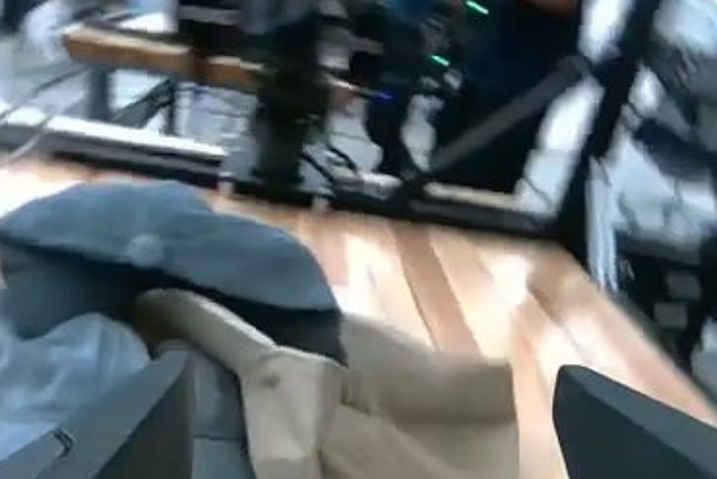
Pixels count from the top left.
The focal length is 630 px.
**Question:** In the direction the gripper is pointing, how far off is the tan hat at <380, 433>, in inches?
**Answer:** Approx. 7.5in

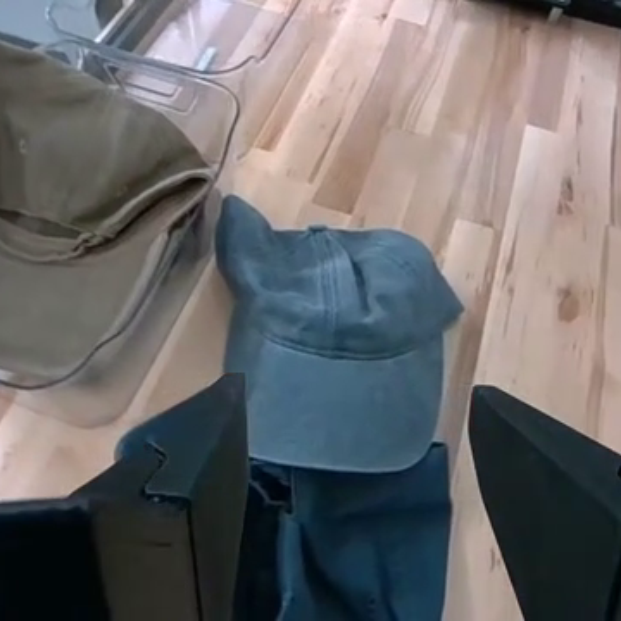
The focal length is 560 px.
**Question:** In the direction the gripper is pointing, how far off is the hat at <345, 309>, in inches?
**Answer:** Approx. 10.7in

